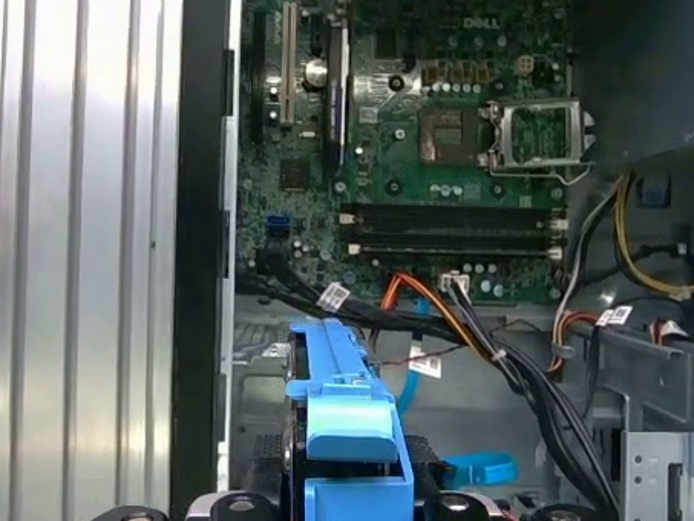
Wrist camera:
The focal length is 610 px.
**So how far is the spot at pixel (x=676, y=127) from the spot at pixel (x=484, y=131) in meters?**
roughly 0.134 meters

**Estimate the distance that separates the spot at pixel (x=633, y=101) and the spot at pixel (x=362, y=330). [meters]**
roughly 0.216 meters

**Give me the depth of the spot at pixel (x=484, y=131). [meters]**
roughly 0.442 meters

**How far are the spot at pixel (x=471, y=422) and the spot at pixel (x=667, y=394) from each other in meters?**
roughly 0.158 meters

